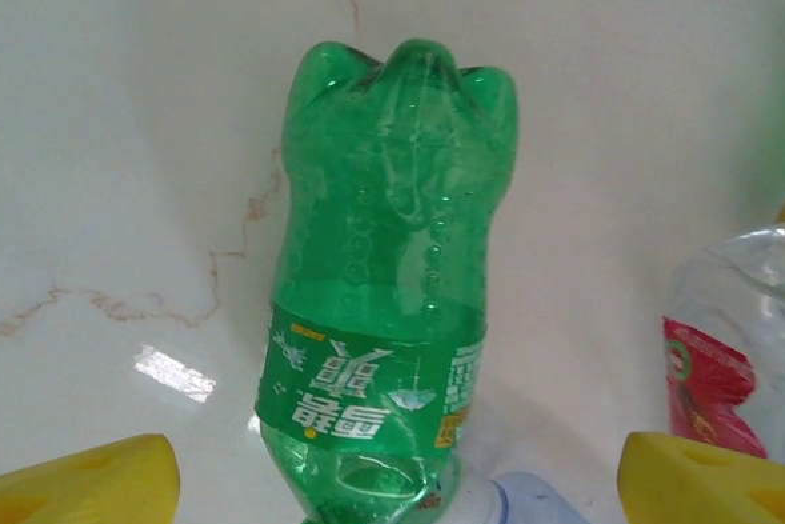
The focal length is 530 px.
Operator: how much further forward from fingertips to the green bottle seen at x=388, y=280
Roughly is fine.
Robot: 4 cm.
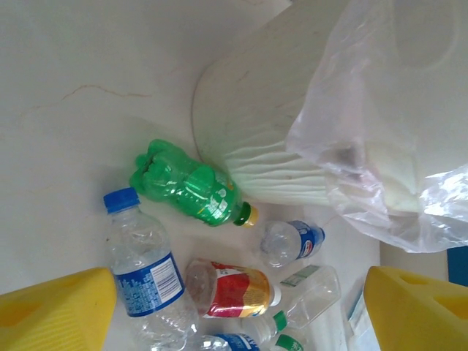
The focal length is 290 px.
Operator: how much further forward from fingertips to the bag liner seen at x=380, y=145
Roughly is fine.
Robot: 10 cm.
